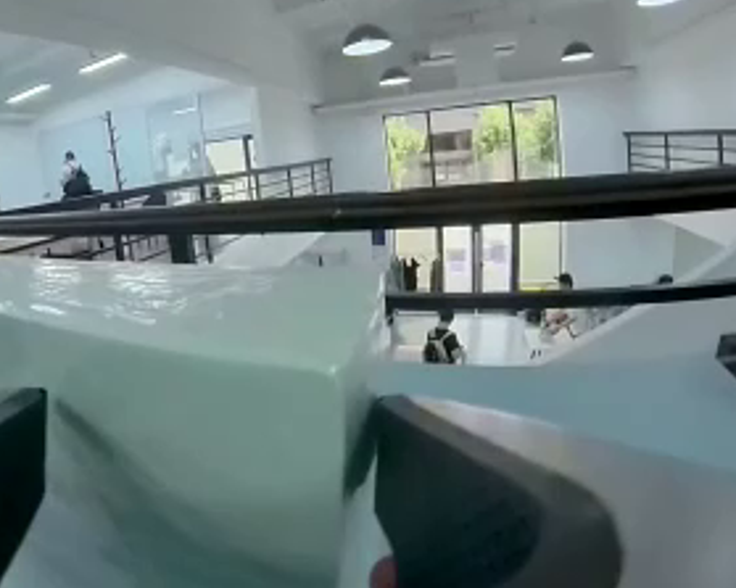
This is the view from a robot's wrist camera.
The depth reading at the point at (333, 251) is 857 centimeters.
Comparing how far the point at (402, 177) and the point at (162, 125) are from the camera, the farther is the point at (402, 177).
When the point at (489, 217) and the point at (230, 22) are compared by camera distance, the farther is the point at (230, 22).
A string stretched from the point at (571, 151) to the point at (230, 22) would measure 622 centimeters.
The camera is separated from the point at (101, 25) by 209 centimeters.
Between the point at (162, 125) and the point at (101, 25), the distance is 328 centimeters.
